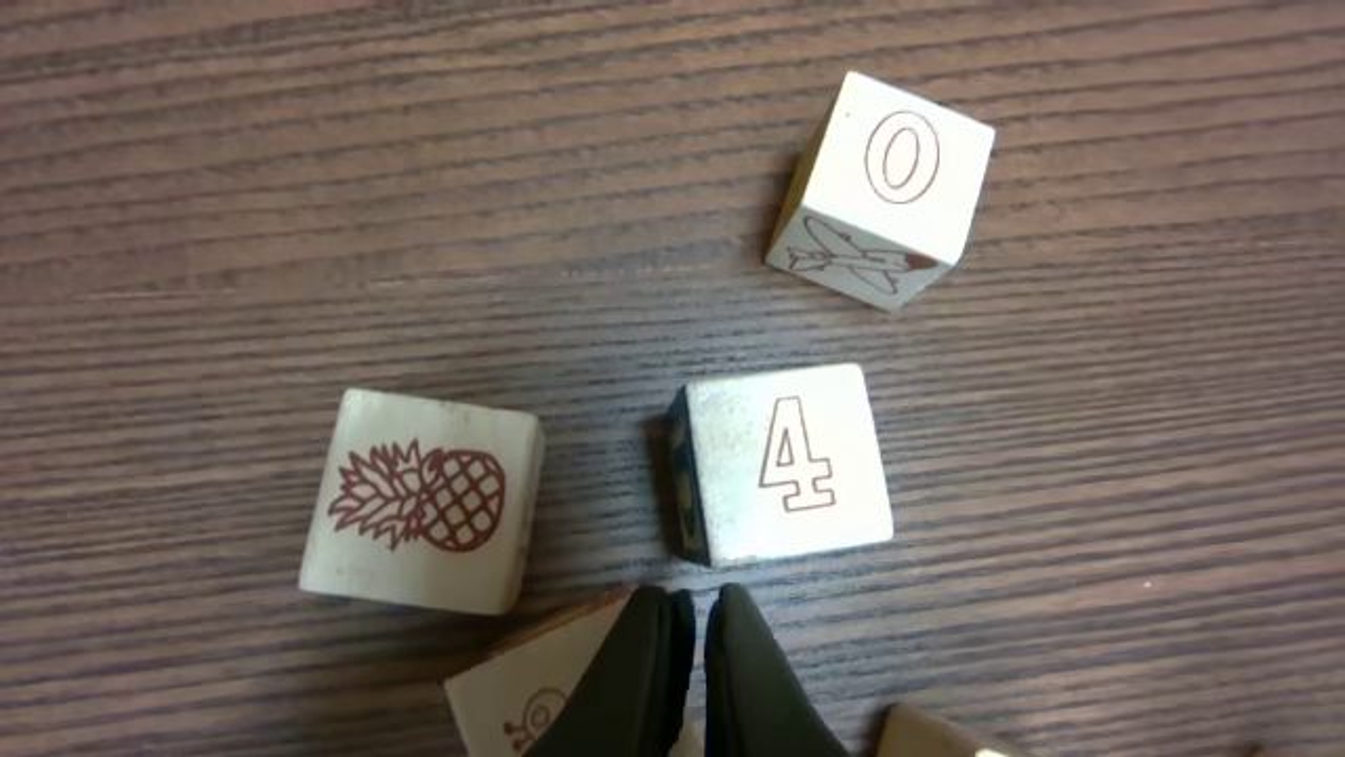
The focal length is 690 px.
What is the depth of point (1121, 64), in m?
0.174
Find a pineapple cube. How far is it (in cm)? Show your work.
Pixel: (423, 501)
Edges: (409, 603), (437, 399)
Size in pixels = sqrt((437 - 409)^2 + (603 - 399)^2) = 206 px
Physical size ≈ 3.0 cm
Distance = focal length * physical size / size in pixels = 690 * 3.0 / 206 = 10.0 cm
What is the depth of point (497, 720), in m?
0.095
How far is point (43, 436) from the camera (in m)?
0.126
